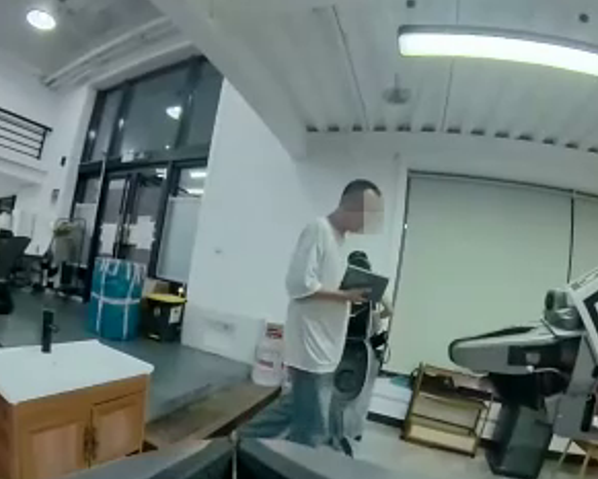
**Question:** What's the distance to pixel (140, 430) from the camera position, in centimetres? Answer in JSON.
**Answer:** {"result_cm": 102.5}

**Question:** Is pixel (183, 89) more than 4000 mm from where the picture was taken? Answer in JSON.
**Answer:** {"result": true}

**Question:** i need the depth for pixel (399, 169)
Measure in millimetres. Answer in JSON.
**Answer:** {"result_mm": 3254}

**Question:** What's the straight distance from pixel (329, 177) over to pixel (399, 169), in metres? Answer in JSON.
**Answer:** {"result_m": 0.731}

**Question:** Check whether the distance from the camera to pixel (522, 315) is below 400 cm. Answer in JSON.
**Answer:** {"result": true}

